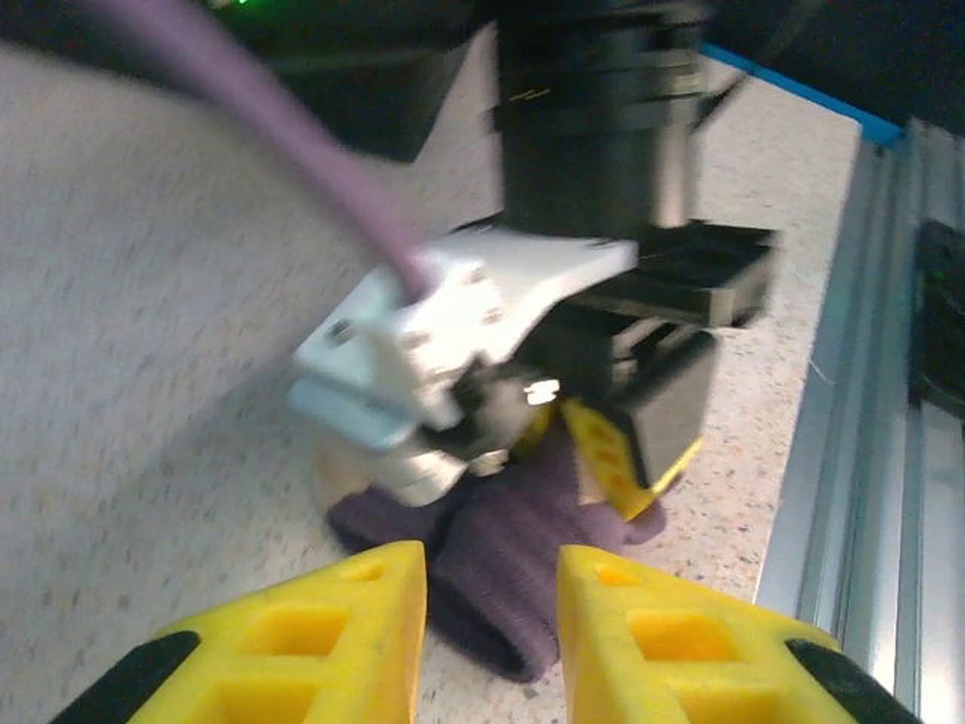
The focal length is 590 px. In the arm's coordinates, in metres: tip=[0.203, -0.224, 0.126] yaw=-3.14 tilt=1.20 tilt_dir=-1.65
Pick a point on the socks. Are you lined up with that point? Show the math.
Socks: at (513, 558)
Spot straight below the gripper: (411, 715)
Error right in the picture ≈ 0.023 m
Error up in the picture ≈ 0.035 m
Picture right, in the arm's axes = (cos(yaw), sin(yaw)) = (cos(-3.14), sin(-3.14)) = (-1.000, -0.002)
Picture up, in the arm's axes = (-sin(yaw), cos(yaw)) = (0.002, -1.000)
Move = error right × picture right + error up × picture up = 0.023 × (-1.000, -0.002) + 0.035 × (0.002, -1.000) = (-0.023, -0.035) m
Target = tip + move = (0.203, -0.224) + (-0.023, -0.035) = (0.180, -0.259) m
Length of the move = √((-0.023)² + (-0.035)²) = 0.042 m
Lined up (within 0.02 m)? 0.042 ≥ 0.02, so no
